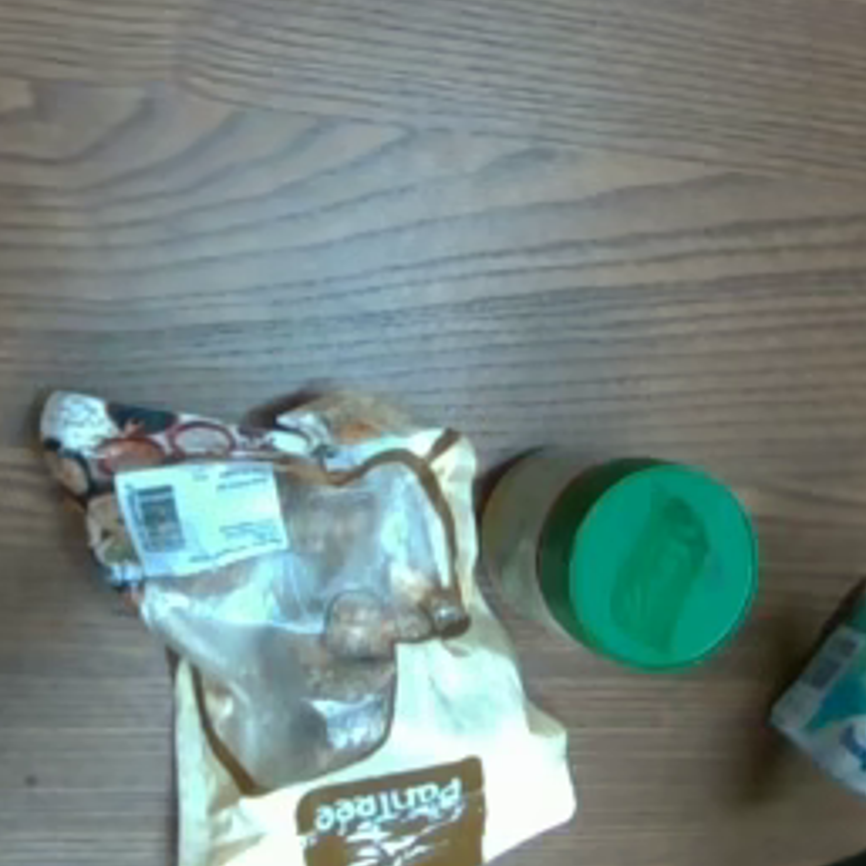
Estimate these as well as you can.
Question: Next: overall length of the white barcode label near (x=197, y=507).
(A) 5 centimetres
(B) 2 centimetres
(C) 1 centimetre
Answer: (A) 5 centimetres

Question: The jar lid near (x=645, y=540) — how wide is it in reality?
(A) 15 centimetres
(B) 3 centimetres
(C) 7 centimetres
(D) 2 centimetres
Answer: (C) 7 centimetres

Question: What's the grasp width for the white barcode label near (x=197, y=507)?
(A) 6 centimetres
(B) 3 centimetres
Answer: (B) 3 centimetres

